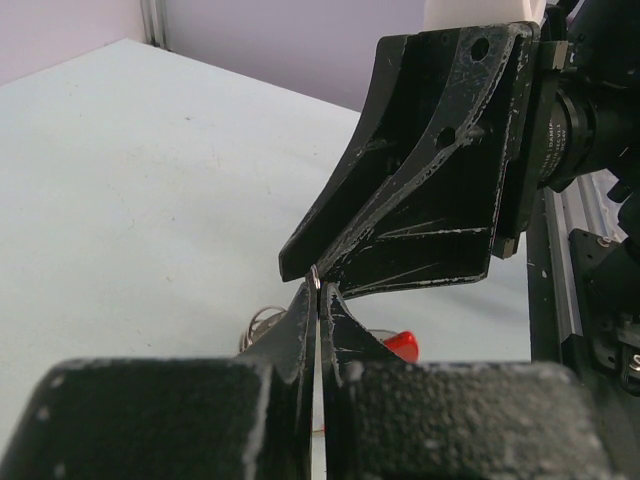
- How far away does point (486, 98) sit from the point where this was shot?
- 13.8 cm
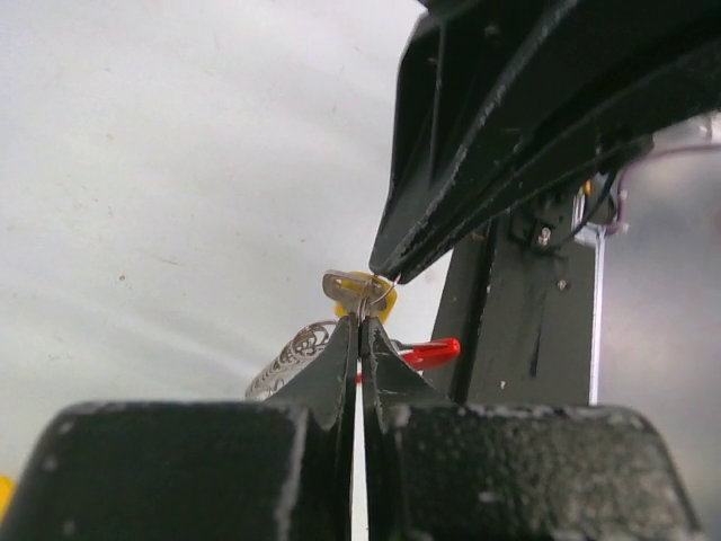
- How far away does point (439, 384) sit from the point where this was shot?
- 37.1 cm
